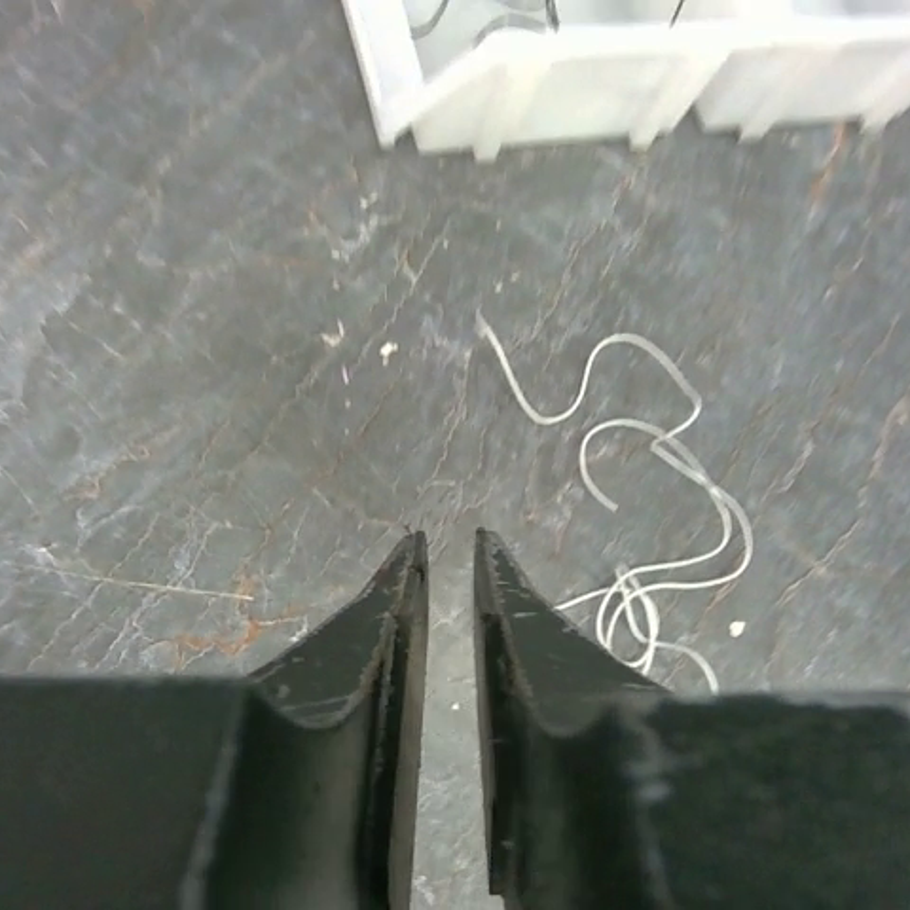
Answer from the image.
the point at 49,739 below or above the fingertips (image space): below
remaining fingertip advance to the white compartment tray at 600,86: 26.7 centimeters
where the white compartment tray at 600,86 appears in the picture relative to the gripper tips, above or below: above
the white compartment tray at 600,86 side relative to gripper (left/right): right
